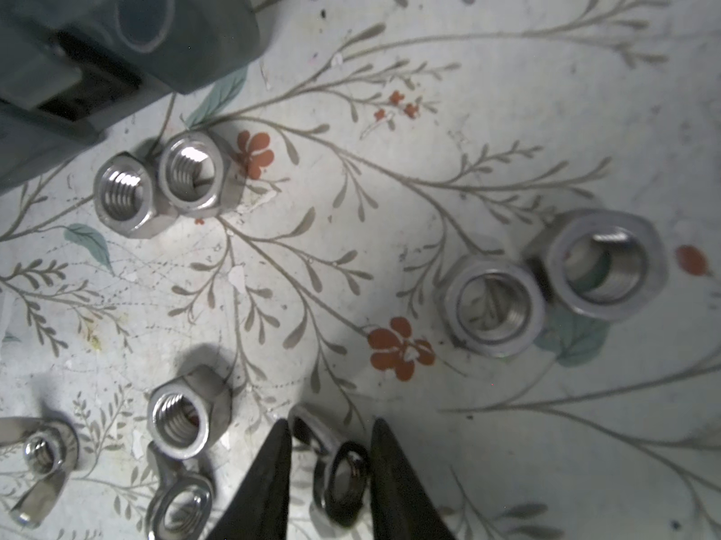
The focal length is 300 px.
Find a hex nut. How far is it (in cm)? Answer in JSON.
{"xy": [188, 415], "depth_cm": 10.2}
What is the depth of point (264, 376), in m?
0.104
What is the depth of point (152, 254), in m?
0.112
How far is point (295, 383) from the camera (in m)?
0.101
